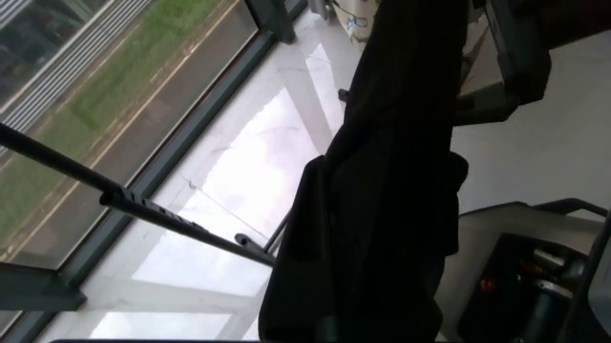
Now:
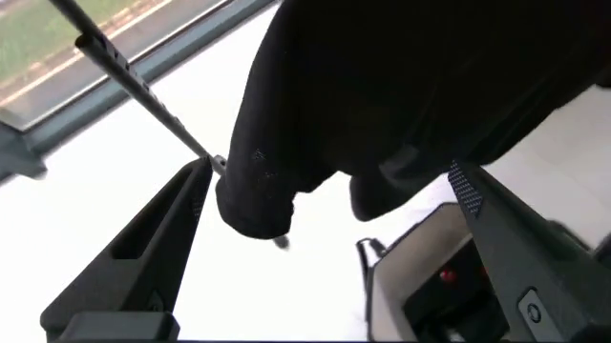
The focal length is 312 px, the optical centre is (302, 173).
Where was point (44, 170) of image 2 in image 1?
[85, 299]
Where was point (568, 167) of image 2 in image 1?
[564, 135]
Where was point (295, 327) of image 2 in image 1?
out of view
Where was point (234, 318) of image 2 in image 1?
out of view
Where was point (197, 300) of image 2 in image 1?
out of view
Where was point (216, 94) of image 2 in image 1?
[219, 178]
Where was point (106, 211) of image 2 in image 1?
[151, 320]
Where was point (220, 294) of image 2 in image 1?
out of view
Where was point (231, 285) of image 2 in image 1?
out of view
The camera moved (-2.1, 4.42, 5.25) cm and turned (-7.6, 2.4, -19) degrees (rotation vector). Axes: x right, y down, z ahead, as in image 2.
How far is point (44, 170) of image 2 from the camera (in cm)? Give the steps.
In image 1: (85, 299)
Lens distortion: small
With the camera's turn undone = (85, 299) rotated by (7.6, -2.4, 19) degrees = (49, 179)
Disparity in y = 179 - 170 = 9 px, too small to triangulate
Estimated depth ≈ 129.3 cm
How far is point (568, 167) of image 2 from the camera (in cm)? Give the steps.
In image 1: (564, 135)
Lens distortion: small
With the camera's turn undone = (564, 135) rotated by (7.6, -2.4, 19) degrees = (549, 179)
Disparity in x = 549 - 568 = -19 px
Pixels from centre = 549 - 302 = 247 px
Depth = (focal length × move right - pixels from centre × move ahead) / disparity = (312 × (-2.1) - 247 × 5.25) / (-19) = (-655.2 - 1296.75) / (-19) = -1951.95 / (-19) = 102.7 cm
